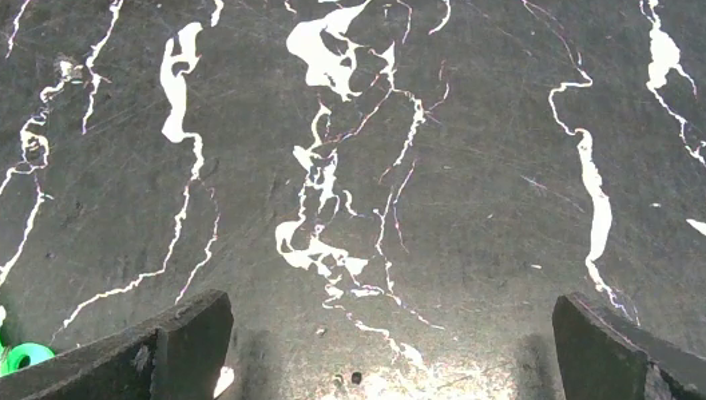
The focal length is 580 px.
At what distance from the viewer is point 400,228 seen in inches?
7.33

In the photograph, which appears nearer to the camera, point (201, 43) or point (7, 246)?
point (7, 246)

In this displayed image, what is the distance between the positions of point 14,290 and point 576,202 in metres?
0.180

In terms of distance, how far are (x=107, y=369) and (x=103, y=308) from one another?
96 mm

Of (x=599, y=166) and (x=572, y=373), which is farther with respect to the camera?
(x=599, y=166)

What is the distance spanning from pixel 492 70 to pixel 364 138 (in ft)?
0.179

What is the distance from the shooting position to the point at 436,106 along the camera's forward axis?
20.6cm

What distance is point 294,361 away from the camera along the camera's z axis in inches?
6.70

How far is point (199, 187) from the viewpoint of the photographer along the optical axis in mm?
199

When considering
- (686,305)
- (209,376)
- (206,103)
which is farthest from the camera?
(206,103)

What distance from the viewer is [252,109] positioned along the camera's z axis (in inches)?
8.35

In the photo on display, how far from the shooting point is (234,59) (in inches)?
8.76

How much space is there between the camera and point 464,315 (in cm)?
17.1

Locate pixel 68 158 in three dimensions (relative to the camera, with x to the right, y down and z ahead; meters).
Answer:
(-0.096, -0.014, 0.209)

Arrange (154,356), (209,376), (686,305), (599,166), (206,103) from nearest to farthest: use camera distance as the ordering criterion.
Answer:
(154,356) < (209,376) < (686,305) < (599,166) < (206,103)

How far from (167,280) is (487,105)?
0.121 m

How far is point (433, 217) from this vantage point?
0.187 meters

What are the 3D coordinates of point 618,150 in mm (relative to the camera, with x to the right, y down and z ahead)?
(91, -17, 191)

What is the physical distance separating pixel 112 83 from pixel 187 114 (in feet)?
0.105

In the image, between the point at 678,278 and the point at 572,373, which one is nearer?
the point at 572,373

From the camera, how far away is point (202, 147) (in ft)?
0.677

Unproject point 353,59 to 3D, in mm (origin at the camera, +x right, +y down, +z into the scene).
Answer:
(1, -51, 218)

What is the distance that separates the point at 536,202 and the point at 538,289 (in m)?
0.030
